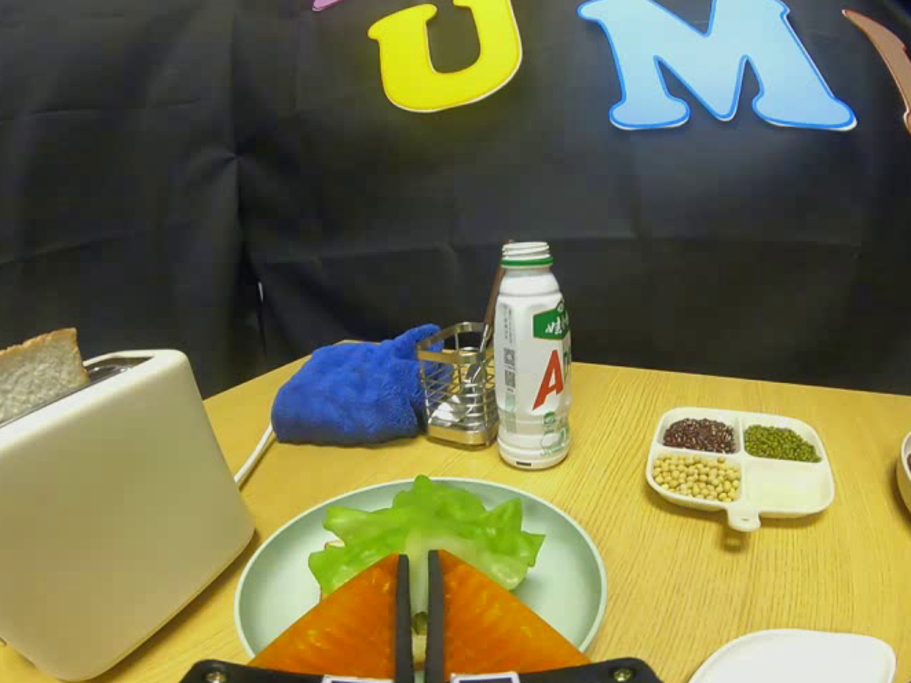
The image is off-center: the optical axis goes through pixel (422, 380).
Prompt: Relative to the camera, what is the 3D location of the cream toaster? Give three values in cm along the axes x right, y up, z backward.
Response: (-17.4, -7.8, -17.0)

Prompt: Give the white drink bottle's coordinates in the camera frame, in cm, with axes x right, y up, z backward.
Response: (8.3, 0.9, -33.9)

